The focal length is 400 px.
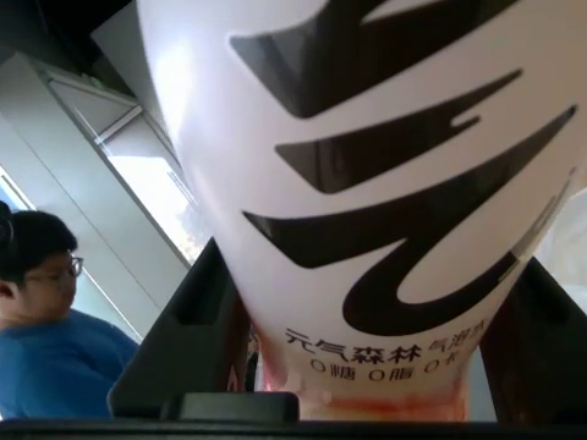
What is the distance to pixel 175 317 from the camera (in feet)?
0.271

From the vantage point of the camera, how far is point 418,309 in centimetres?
6.6

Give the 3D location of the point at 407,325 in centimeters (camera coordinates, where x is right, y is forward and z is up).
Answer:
(2.0, 6.9, -1.9)

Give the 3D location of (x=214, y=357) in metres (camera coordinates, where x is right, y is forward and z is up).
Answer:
(-0.014, 0.074, -0.025)

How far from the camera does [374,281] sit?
63mm

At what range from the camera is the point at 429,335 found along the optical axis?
7.1 centimetres

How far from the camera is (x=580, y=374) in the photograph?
0.212ft

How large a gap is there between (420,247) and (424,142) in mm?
17

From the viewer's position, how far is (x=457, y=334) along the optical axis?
7.4 centimetres

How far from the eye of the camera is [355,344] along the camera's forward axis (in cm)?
7.3

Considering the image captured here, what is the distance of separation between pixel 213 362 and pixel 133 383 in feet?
0.043

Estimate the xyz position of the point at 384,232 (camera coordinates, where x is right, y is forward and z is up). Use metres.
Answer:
(0.013, 0.057, -0.002)

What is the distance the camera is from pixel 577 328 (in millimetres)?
73

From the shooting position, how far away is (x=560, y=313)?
77mm
